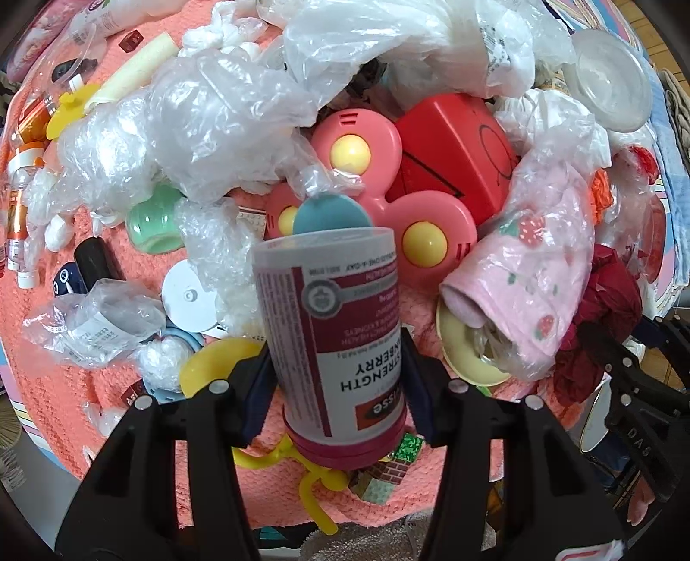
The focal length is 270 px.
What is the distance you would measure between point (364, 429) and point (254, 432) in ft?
0.131

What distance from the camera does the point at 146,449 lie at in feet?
0.140

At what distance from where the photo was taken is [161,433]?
5.5cm

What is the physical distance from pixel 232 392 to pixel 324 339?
3.5 cm

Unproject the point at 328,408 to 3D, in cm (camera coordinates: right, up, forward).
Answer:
(-0.4, -4.5, 8.1)

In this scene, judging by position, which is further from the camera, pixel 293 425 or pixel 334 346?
pixel 293 425

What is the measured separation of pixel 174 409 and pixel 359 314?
0.226 ft

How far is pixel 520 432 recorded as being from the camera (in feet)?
0.175

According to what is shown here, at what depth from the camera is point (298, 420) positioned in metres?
0.092

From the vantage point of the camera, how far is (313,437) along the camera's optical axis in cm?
8.9

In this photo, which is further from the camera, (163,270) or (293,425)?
(163,270)

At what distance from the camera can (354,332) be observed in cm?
7.6

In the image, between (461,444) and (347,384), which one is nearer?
(461,444)

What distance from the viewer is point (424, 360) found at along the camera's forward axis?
0.300ft

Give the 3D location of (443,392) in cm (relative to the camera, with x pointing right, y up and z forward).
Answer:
(3.2, -3.7, 7.3)

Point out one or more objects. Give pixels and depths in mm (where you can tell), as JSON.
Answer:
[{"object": "cranberry supplement bottle", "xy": [332, 341], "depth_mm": 75}, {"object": "coral blanket", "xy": [43, 399]}]

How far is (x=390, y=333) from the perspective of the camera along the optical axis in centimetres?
8.5
